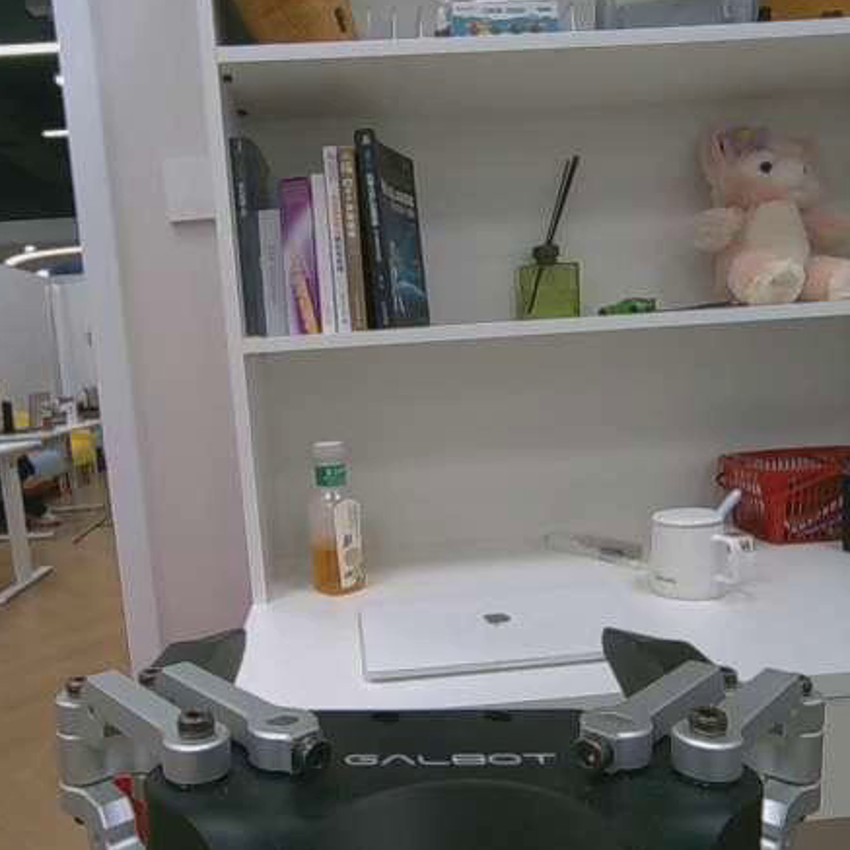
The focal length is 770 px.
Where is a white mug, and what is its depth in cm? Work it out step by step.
Location: (697, 559)
Edge pixels: (650, 554), (742, 554)
Apparent span = 742 - 650 = 92 px
Actual span ≈ 10.4 cm
Distance = focal length · actual span / apparent span = 770 · 10.4 / 92 = 87.0 cm
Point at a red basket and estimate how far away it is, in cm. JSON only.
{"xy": [792, 485], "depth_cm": 108.7}
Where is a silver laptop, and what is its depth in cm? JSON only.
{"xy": [419, 637], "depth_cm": 82.6}
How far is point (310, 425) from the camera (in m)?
1.217
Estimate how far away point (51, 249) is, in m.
5.966
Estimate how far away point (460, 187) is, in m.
1.169
